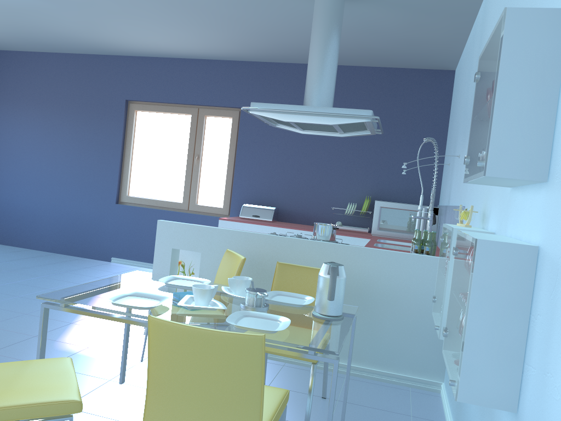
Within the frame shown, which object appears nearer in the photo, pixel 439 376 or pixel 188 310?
pixel 188 310

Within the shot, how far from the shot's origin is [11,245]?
6274 millimetres

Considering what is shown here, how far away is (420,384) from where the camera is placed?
292 cm

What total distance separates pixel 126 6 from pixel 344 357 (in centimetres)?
333

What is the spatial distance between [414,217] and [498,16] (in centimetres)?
174

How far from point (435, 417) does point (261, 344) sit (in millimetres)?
1662

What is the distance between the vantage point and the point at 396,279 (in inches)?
116

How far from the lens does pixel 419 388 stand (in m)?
2.92

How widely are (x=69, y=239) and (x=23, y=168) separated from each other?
44.1 inches

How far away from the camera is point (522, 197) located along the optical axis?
1.52m

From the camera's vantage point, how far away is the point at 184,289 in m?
2.25

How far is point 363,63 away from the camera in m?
5.04

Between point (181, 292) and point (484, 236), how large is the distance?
1.31 m

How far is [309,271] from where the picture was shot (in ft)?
8.68

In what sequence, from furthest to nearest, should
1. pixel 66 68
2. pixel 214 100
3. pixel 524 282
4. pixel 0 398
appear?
pixel 66 68
pixel 214 100
pixel 0 398
pixel 524 282

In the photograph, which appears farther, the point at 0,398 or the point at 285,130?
the point at 285,130

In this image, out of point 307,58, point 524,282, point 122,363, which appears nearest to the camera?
point 524,282

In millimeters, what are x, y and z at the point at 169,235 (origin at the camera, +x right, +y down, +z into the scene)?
(-758, 174, 3318)

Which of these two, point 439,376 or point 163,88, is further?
point 163,88

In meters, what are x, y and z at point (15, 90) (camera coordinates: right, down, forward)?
(-3.40, -1.53, 6.23)

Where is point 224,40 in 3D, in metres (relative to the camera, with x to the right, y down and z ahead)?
(-0.55, -1.67, 4.79)

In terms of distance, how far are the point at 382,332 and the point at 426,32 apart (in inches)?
96.9

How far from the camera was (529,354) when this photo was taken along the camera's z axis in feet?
4.12
